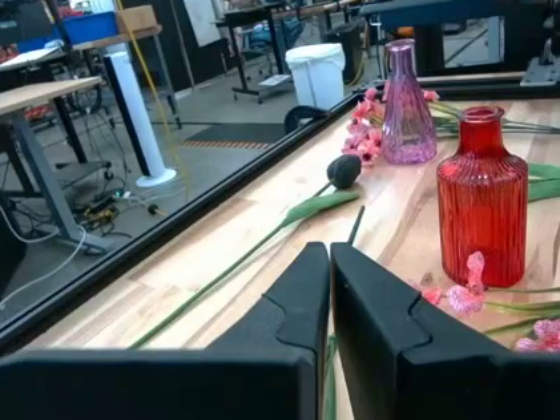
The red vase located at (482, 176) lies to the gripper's right.
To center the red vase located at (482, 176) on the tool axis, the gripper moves 110 millimeters to the right and 32 millimeters down.
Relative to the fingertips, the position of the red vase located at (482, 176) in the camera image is higher.
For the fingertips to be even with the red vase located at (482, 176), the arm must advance 159 millimeters.
